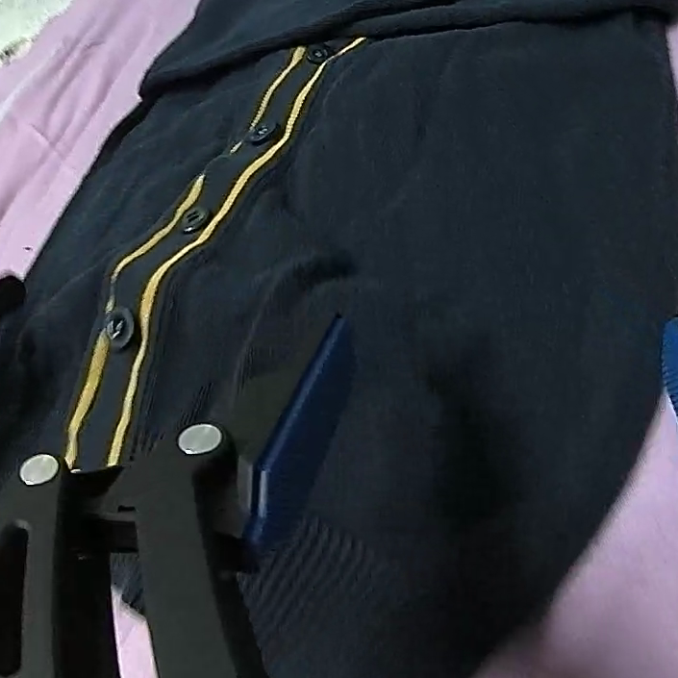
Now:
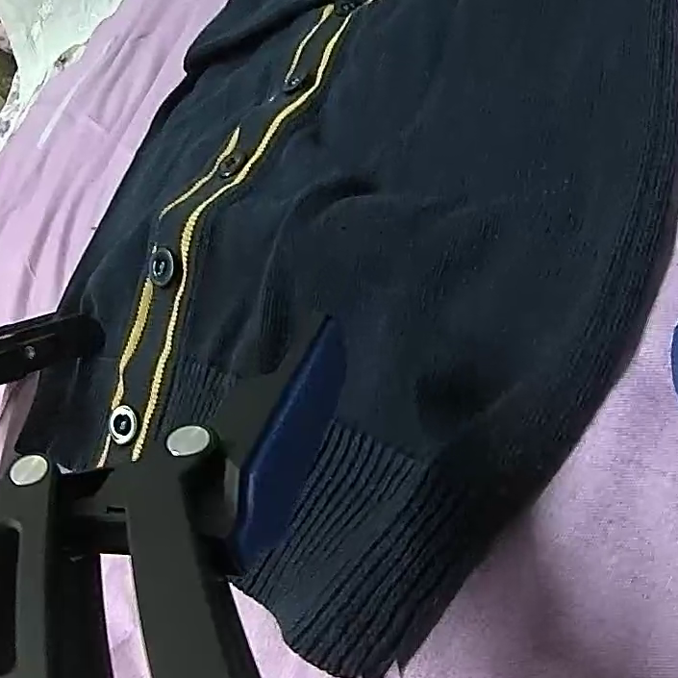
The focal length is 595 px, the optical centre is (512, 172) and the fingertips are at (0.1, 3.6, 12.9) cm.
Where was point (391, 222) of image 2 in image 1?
[377, 309]
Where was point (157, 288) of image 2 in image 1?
[112, 351]
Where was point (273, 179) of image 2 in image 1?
[241, 244]
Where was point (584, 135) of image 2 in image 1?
[584, 242]
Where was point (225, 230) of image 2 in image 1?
[190, 300]
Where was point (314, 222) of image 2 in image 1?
[296, 309]
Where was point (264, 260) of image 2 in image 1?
[237, 346]
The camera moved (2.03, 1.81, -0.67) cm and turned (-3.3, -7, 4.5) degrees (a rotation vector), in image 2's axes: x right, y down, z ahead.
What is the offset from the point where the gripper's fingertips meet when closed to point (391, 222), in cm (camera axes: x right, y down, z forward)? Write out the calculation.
Same point in image 1: (377, 309)
Lens distortion: small
Without the rotation = (377, 309) rotated by (3.3, 7, -4.5) degrees = (462, 278)
Parallax in x = 462 - 391 = 71 px
Pixels from centre = 462 - 512 = -50 px
Depth = (focal length * move right - pixels from centre * move ahead) / parallax = (595 * 2.03 - (-50) * (-0.67)) / 71 = (1207.85 - 33.5) / 71 = 1174.35 / 71 = 16.5 cm
Right of the camera = (x - centre x) * depth / focal length = (391 - 512) * 16.5 / 595 = -3.4 cm
Down from the camera = (y - centre y) * depth / focal length = (222 - 172) * 16.5 / 595 = 1.4 cm
Offset = (right, down, depth) - fingertips = (-3.4, 1.4, 16.5) - (0.1, 3.6, 12.9) = (-3.5, -2.2, 3.6) cm
Would the fingertips close on that exact spot? no
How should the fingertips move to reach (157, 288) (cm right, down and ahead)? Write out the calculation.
Same point in image 1: (112, 351)
Lens distortion: too large to triangulate
Depth ≈ 19.7 cm
Right of the camera ≈ -13.7 cm
Down from the camera ≈ 4.5 cm
Offset = (right, down, depth) - fingertips = (-13.7, 4.5, 19.7) - (0.1, 3.6, 12.9) = (-13.8, 0.9, 6.8) cm
Would the fingertips close on that exact spot? no
